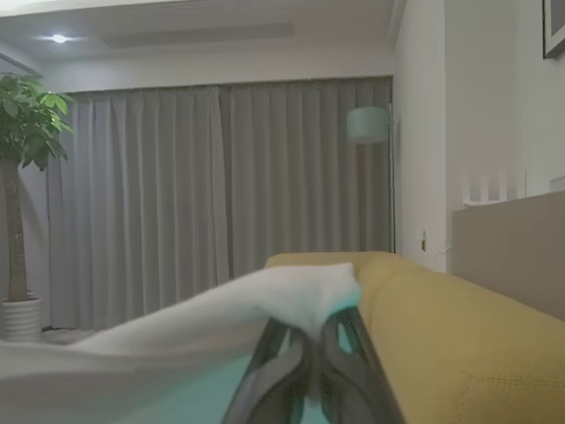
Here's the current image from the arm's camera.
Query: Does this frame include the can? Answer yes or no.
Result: no
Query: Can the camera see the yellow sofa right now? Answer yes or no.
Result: yes
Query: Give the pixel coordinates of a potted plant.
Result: 6,168
